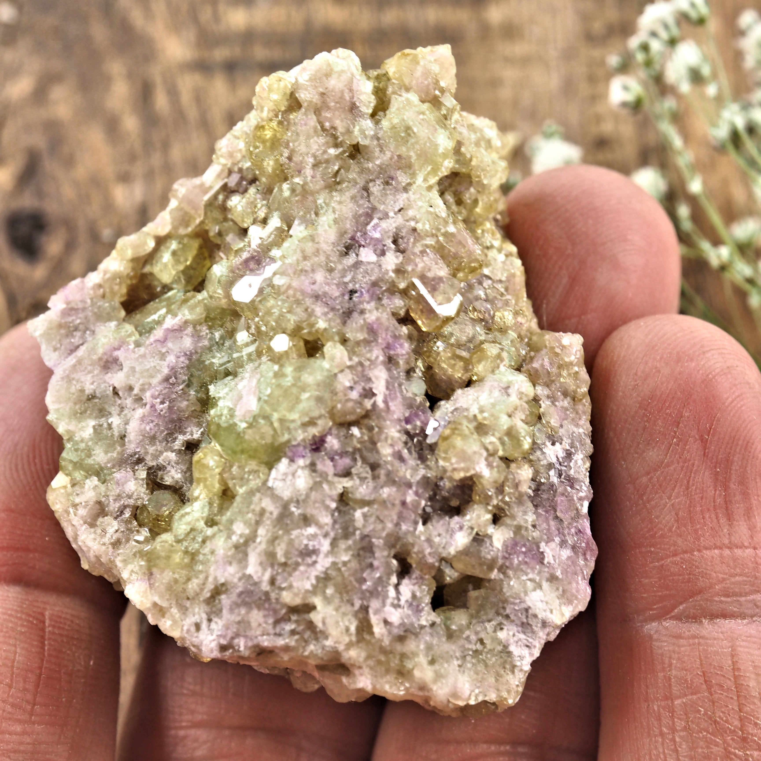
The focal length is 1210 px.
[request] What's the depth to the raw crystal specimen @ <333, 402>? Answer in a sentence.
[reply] The camera is 0.100m from the raw crystal specimen @ <333, 402>.
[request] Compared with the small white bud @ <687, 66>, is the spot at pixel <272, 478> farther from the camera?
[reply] No
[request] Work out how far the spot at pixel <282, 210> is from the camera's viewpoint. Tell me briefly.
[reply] 0.106m, roughly.
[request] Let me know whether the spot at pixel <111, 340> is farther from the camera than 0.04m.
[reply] Yes
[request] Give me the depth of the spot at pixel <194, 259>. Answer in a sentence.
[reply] It's 0.113m away.
